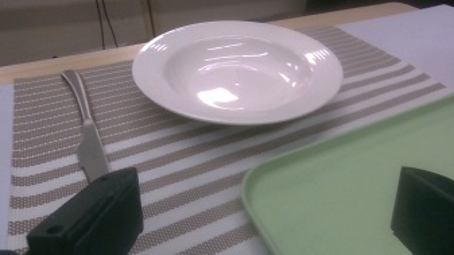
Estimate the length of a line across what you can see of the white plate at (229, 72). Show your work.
Physical span ≈ 20.4 cm
Opposite edges: (134, 72), (342, 72)
Span in pixels = 342 − 134 = 208 px
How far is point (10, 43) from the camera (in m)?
1.007
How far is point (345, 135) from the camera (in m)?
0.257
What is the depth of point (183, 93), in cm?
29.2
